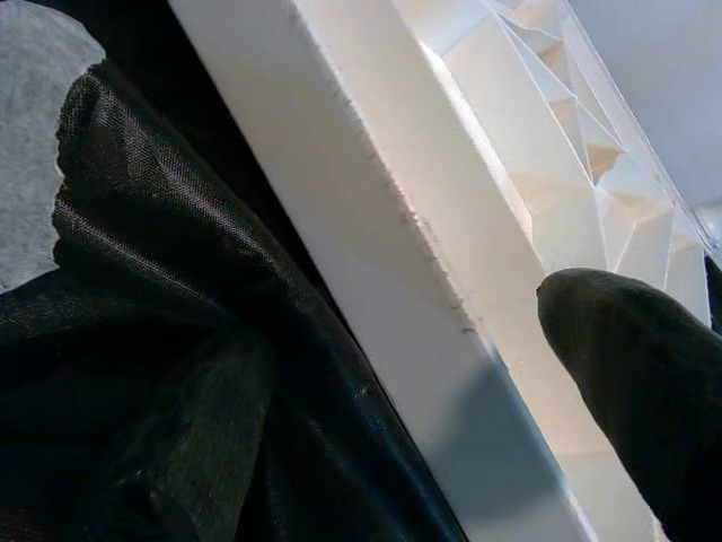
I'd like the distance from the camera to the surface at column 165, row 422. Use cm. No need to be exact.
6 cm or so.

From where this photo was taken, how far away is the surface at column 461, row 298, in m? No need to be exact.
The depth is 0.09 m.

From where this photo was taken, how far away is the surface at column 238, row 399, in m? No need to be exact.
I'd estimate 0.08 m.

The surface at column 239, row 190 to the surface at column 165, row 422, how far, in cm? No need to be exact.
~5 cm

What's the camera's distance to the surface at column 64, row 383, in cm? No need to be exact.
The camera is 9 cm from the surface at column 64, row 383.

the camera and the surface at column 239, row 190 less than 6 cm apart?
No

